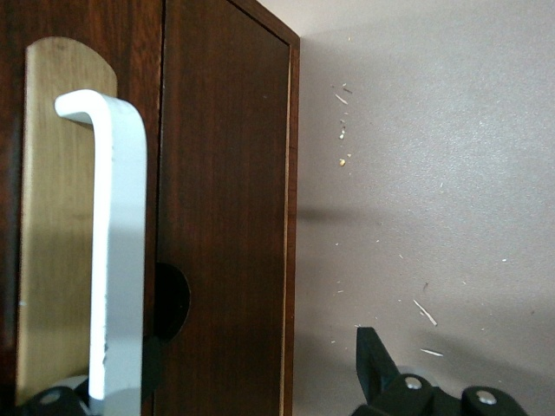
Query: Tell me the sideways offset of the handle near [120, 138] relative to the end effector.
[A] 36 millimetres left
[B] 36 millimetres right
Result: A
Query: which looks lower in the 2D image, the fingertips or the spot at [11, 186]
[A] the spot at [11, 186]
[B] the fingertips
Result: B
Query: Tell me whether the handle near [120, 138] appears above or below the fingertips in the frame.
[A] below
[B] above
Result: B
